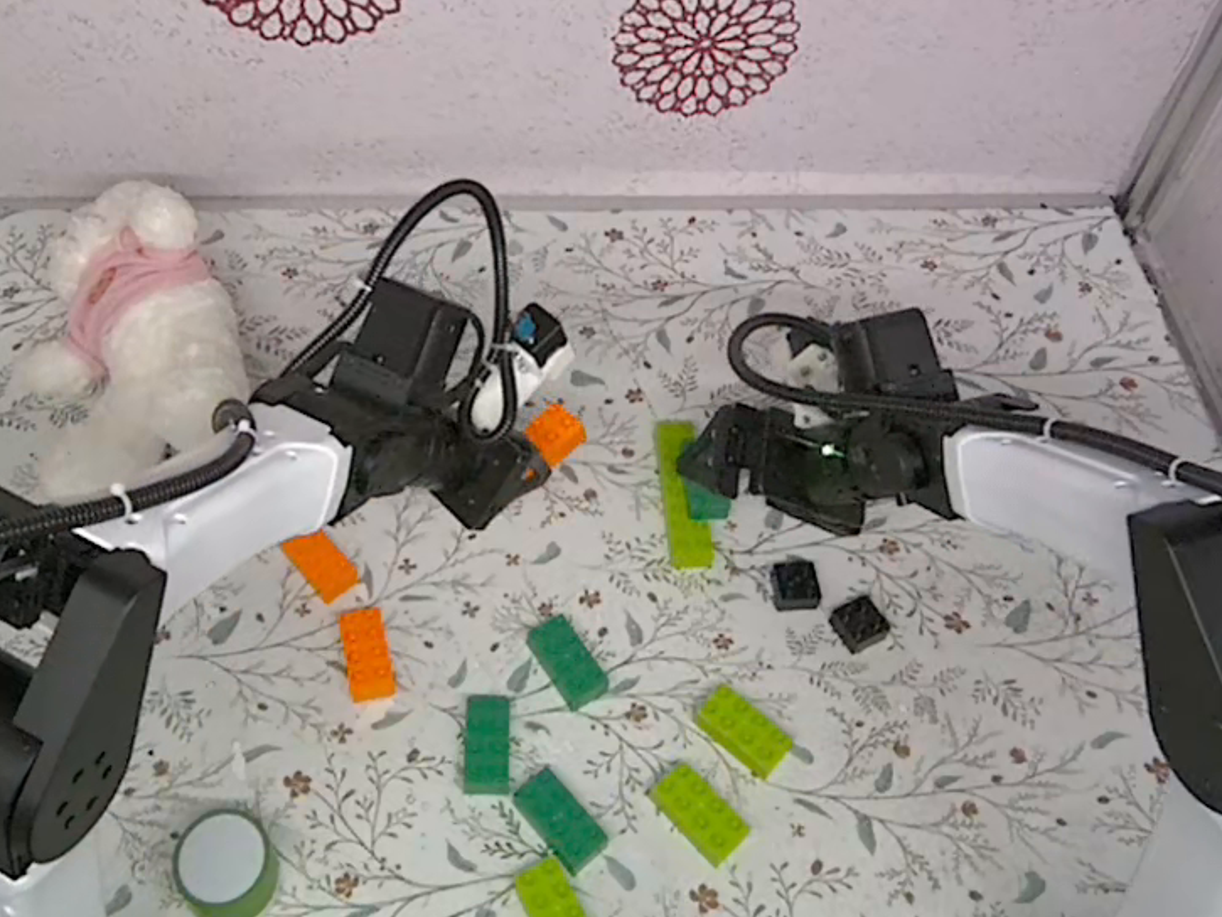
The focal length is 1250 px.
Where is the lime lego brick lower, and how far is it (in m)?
(707, 816), 0.846 m
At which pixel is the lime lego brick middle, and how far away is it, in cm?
(734, 723), 89.1 cm
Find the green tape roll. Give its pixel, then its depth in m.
(225, 860), 0.804 m
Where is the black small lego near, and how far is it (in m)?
(860, 624), 0.941 m
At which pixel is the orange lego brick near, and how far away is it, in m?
(373, 676), 0.915 m
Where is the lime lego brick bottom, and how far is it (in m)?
(558, 916), 0.808 m
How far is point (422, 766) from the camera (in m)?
0.886
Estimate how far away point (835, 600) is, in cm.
96.4
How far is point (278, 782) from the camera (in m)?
0.884
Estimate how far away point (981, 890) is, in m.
0.833
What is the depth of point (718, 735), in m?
0.892
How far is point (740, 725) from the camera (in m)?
0.889
